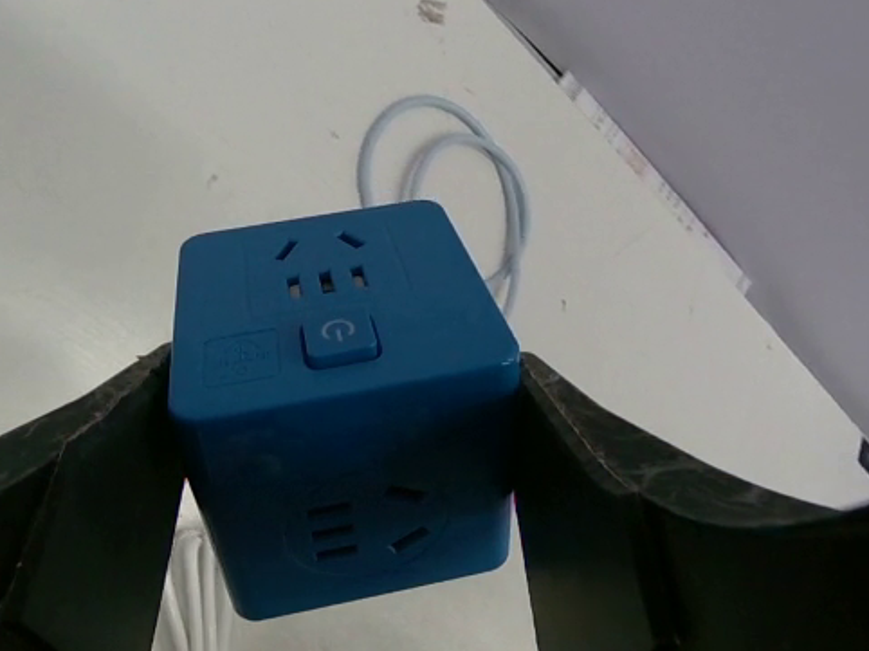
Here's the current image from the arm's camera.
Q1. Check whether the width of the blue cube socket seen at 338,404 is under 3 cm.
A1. no

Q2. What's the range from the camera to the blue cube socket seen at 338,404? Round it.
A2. approx. 11 cm

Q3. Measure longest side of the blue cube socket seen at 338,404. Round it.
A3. approx. 8 cm

